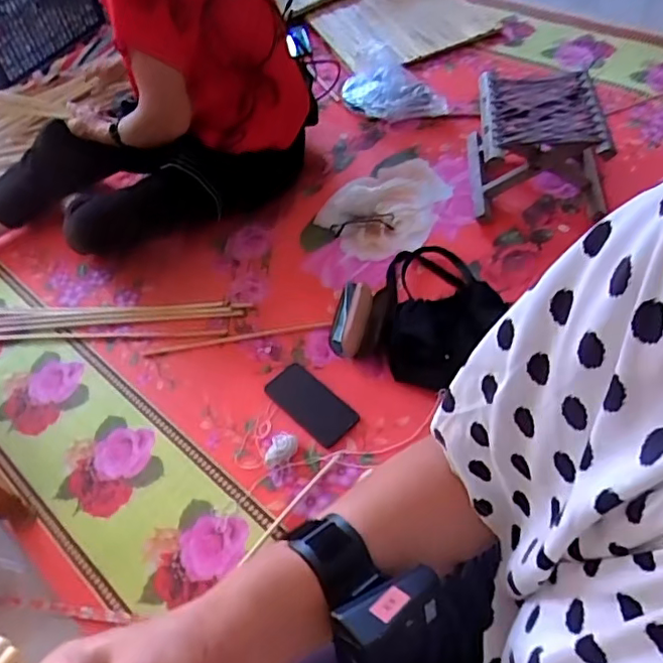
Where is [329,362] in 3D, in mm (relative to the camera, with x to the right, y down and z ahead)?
(-3, 53, 1026)

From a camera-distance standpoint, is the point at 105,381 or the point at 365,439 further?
the point at 105,381

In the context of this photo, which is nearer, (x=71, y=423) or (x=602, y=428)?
(x=602, y=428)

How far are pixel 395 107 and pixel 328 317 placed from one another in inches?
24.24

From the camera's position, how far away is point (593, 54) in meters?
1.548

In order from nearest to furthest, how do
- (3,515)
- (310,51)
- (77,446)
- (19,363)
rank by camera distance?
(3,515), (77,446), (19,363), (310,51)

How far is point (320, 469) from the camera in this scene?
918 mm

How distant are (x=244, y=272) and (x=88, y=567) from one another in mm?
588

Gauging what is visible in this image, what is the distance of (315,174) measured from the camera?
1346mm

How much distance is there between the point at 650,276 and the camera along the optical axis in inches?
9.14

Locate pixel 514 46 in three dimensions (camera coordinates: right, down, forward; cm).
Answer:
(47.2, -73.5, 153.8)

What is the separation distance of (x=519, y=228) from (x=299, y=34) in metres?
0.668

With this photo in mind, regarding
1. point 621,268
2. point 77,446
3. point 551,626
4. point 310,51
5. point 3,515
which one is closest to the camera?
point 621,268

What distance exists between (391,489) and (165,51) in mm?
954

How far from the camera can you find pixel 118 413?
1018 mm

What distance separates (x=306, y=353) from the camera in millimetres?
1041

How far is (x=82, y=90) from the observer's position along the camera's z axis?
148.7cm

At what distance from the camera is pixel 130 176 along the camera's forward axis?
1318 mm

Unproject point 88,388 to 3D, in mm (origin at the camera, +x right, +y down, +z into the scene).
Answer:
(-431, 101, 1054)

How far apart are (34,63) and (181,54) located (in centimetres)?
83.9

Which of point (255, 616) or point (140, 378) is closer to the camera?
point (255, 616)

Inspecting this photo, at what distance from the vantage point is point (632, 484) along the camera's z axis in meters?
0.234

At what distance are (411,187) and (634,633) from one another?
112.1cm
